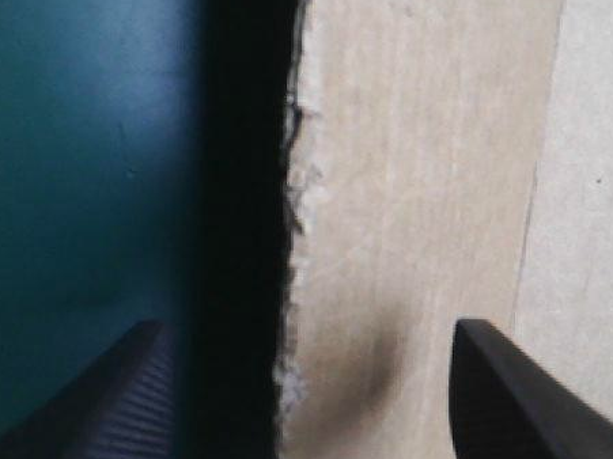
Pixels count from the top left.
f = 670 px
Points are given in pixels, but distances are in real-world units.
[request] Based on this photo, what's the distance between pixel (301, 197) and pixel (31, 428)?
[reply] About 5.0 centimetres
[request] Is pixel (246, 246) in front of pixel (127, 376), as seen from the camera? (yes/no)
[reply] No
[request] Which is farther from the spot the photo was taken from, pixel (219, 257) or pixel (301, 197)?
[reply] Pixel (219, 257)
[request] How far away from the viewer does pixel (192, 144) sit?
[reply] About 14.5 centimetres
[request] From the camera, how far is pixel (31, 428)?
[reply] About 8.3 centimetres
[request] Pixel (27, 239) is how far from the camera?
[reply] About 14.0 centimetres
